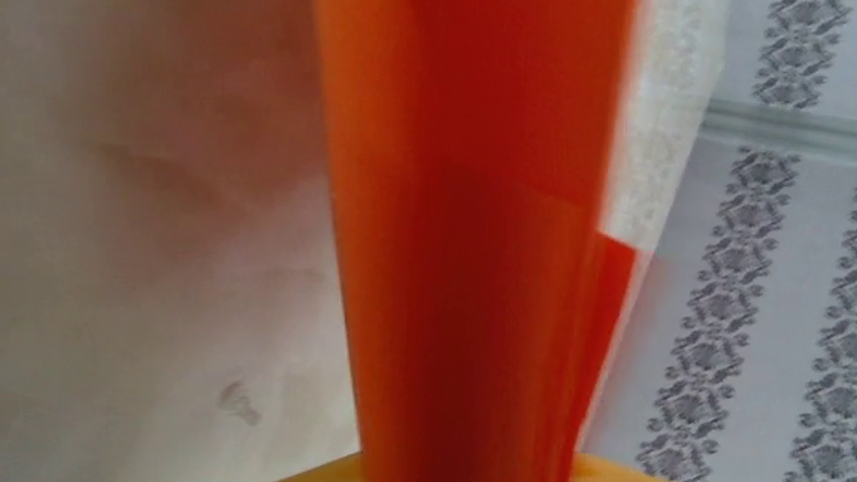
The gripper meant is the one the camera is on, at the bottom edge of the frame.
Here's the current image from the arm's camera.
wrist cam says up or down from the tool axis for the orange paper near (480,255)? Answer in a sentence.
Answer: As shown by the wrist cam, the gripper reaches the orange paper near (480,255) in aim by moving up.
